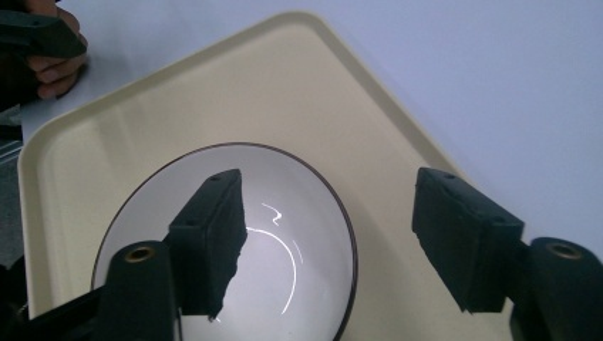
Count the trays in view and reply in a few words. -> One tray
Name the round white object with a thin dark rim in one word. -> Plate
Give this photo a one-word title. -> Tableware
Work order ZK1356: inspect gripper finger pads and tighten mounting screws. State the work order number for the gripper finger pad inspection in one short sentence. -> The work order number is ZK1356.
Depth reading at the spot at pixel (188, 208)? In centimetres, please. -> ~7.6 cm.
